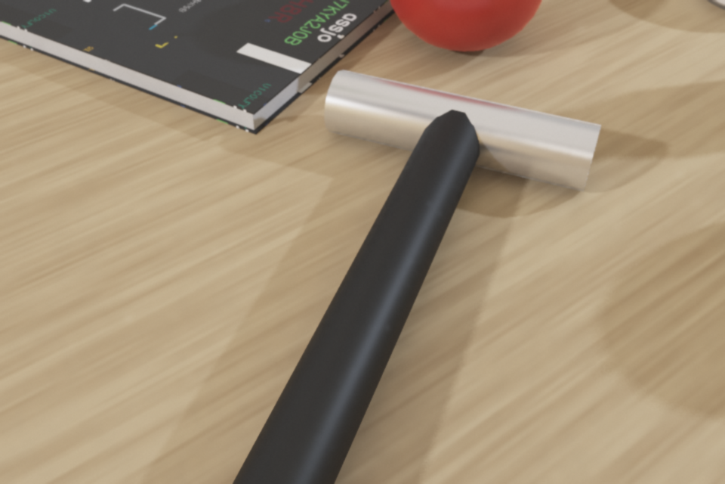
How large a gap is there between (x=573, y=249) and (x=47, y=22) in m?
0.277

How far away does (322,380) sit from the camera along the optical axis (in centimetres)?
22.5

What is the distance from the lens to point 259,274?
29.0 centimetres

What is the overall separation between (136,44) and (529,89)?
0.188 meters

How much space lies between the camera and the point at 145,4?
0.409 meters

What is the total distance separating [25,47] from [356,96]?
18.4 cm

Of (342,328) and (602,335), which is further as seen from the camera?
(602,335)

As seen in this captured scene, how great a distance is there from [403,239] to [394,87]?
0.089 meters

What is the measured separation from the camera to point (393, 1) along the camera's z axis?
38.3 centimetres

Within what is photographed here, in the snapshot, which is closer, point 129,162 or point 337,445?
point 337,445

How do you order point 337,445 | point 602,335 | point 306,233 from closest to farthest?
point 337,445 → point 602,335 → point 306,233

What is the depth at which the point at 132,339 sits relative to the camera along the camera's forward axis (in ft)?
0.879

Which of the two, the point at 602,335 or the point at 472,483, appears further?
the point at 602,335

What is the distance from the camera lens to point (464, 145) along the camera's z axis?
0.308 m

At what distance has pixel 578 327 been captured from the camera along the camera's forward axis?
0.896ft

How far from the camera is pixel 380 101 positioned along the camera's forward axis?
327 mm

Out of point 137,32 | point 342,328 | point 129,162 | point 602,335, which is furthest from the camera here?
point 137,32

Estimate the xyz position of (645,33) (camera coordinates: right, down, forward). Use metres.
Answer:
(0.147, -0.108, 0.415)

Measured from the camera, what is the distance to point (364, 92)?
33.0cm

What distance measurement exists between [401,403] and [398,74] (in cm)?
18.8

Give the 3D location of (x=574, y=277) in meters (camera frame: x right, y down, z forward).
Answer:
(0.077, 0.013, 0.290)

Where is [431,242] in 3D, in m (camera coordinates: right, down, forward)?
(0.024, 0.000, 0.275)

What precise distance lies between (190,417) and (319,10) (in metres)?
0.236
